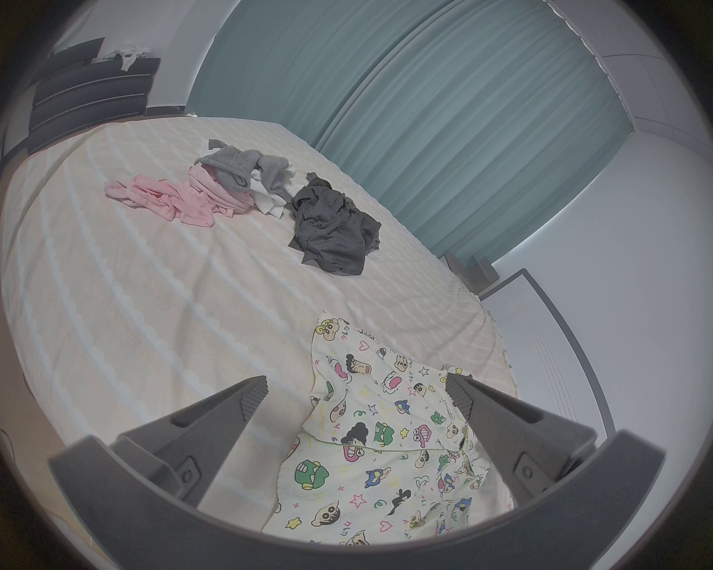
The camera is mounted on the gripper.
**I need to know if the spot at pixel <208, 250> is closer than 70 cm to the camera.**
yep

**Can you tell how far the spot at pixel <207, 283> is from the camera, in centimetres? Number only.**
26.0

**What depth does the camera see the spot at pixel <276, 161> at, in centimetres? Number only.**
36.8

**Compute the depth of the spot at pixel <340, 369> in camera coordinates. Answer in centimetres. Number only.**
32.5

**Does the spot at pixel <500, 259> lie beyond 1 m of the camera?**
yep

